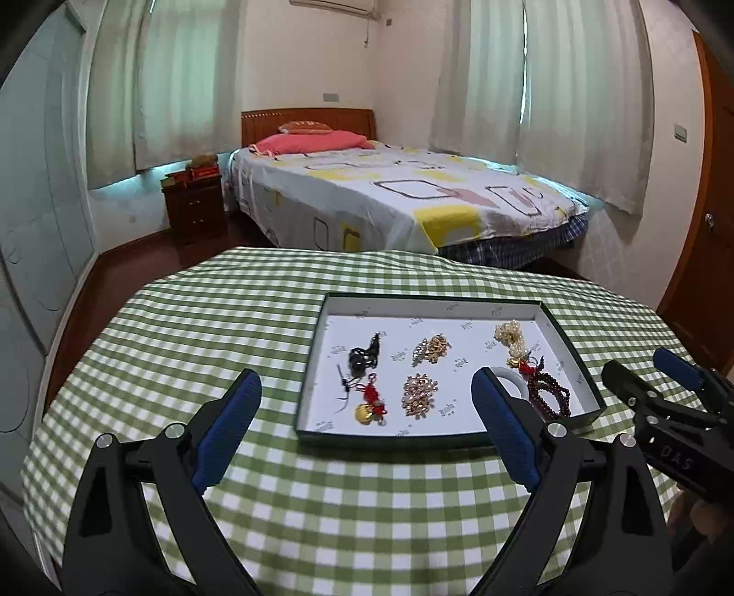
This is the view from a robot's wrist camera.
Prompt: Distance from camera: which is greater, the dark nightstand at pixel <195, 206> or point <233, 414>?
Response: The dark nightstand at pixel <195, 206>.

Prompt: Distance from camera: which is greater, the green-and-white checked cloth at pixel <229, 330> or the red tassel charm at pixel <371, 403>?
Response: The green-and-white checked cloth.

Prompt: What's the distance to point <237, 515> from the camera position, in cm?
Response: 16.4 cm.

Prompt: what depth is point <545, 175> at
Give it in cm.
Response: 137.9 cm.

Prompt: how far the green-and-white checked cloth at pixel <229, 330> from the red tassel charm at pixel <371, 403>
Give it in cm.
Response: 22.4 cm.

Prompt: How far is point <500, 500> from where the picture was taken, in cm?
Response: 18.0 cm.

